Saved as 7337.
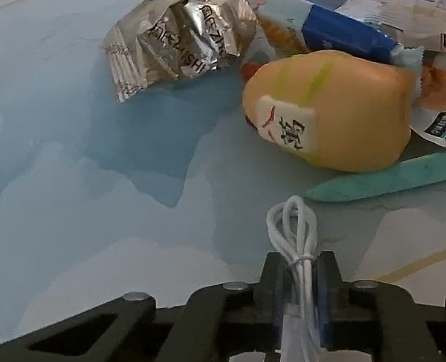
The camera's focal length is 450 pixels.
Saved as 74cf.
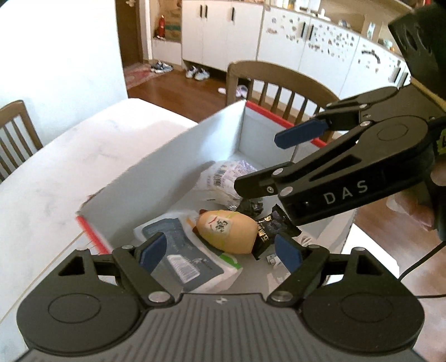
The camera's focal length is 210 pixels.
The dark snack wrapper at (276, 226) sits 25.8 cm from the camera.
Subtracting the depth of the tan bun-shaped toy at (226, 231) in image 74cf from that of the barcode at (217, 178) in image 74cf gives 5.2 cm.
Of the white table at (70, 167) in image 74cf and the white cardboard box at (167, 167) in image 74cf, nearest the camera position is the white cardboard box.
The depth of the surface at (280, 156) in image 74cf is 32.2 cm.
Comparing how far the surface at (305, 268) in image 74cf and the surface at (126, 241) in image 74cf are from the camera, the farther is the surface at (126, 241) in image 74cf.
